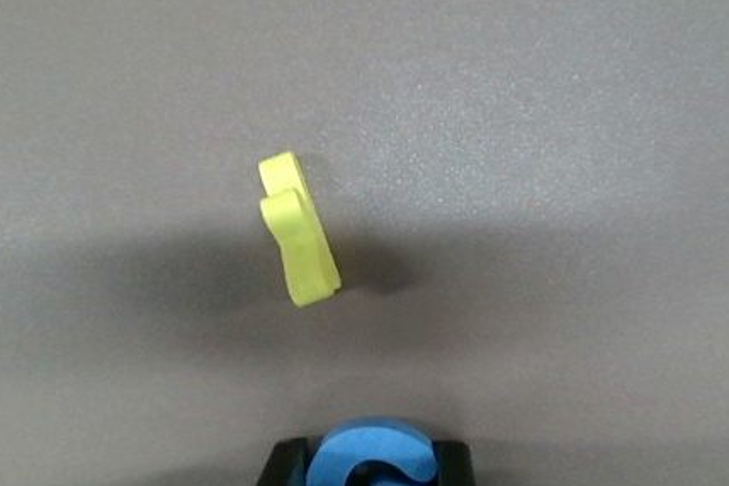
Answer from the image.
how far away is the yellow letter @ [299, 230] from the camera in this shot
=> 0.137 metres
